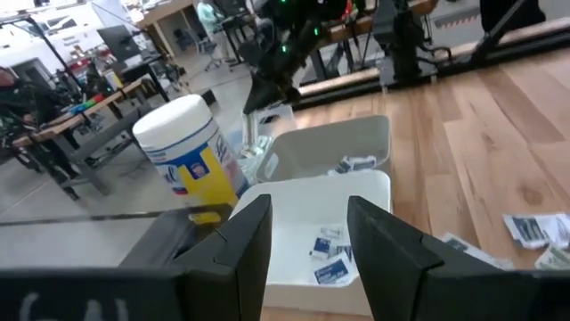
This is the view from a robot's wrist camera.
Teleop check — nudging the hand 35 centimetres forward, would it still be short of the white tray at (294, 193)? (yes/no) No
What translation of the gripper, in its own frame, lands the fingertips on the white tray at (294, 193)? Left: 0.1 centimetres / down: 11.4 centimetres / forward: 25.3 centimetres
